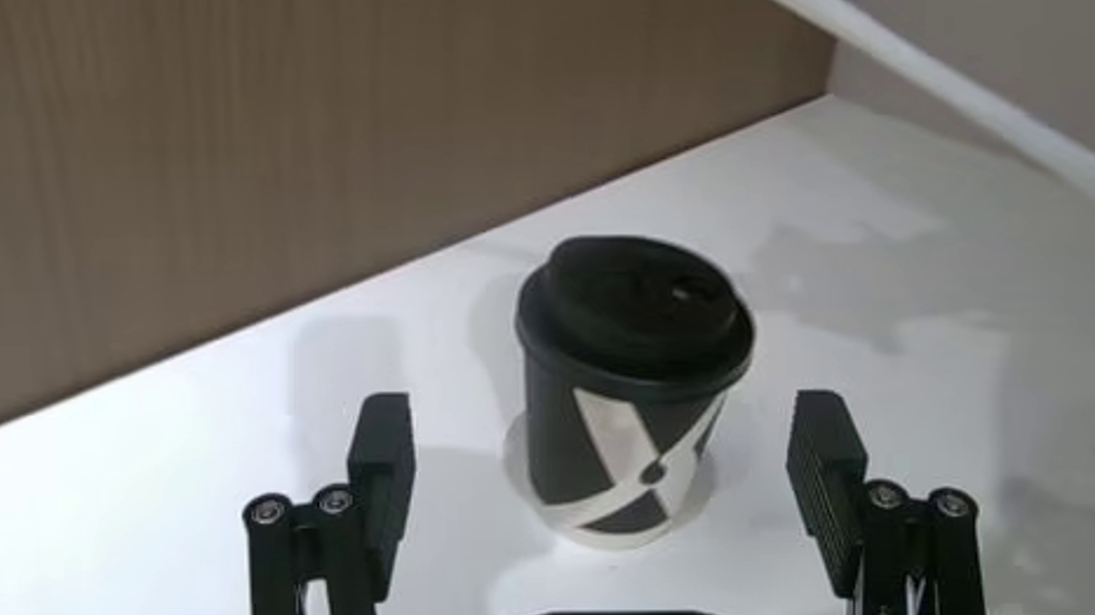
would the cup be more than 20 cm across
True or false?
false

How far does the cup extend at its longest?
roughly 12.0 cm

What's the depth to the cup?
roughly 31.0 cm

